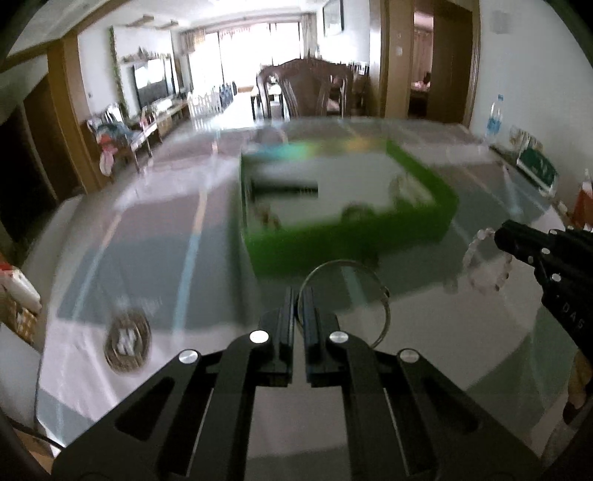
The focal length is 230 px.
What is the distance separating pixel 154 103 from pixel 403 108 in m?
4.21

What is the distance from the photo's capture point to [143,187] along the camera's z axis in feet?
1.47

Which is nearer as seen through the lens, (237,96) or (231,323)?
(231,323)

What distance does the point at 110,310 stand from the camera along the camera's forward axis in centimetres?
22.0

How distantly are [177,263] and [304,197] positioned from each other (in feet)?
0.71

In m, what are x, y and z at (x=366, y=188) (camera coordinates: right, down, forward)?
(0.113, -0.074, 0.355)

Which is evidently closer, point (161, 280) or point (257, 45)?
point (161, 280)

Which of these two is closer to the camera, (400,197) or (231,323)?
(231,323)

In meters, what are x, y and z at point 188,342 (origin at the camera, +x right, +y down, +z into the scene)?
(-0.114, 0.113, 0.201)

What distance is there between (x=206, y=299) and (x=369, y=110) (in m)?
2.64

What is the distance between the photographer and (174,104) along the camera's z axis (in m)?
3.66

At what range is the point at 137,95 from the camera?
2679mm

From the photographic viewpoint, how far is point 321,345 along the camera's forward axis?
0.07m

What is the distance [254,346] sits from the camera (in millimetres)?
71

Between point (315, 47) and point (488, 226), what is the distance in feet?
19.52

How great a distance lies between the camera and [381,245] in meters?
0.26

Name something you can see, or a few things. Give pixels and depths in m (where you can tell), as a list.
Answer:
- thin silver bangle (384,297)
- round woven coaster (127,342): 0.191 m
- water bottle (495,120)
- bracelet (478,269)
- green box (334,244): 0.240 m

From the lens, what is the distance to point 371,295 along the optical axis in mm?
238
